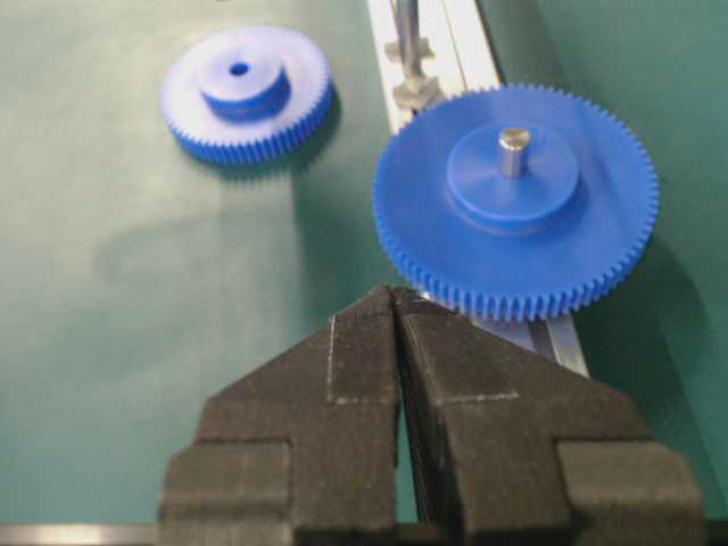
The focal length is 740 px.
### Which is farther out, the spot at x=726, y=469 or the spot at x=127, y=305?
the spot at x=127, y=305

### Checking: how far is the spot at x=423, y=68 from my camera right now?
40.2 centimetres

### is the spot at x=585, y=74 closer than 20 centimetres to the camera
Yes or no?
no

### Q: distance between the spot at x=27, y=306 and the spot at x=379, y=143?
19.8 centimetres

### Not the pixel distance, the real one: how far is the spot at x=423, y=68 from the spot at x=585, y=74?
8.9 centimetres

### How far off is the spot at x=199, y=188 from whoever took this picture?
39.6 centimetres

